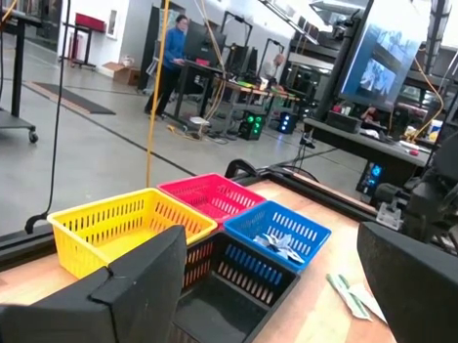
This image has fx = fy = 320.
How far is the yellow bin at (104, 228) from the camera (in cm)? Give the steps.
True size ≈ 15.5 cm
Opposite edges: (57, 248), (194, 210)
Apparent size = √((194 - 57)² + (248 - 210)²) = 142 px
Depth = focal length · true size / apparent size = 320 · 15.5 / 142 = 34.9 cm
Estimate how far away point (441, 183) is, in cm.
45.3
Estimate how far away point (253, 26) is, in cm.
420.7
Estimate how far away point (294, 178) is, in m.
0.837
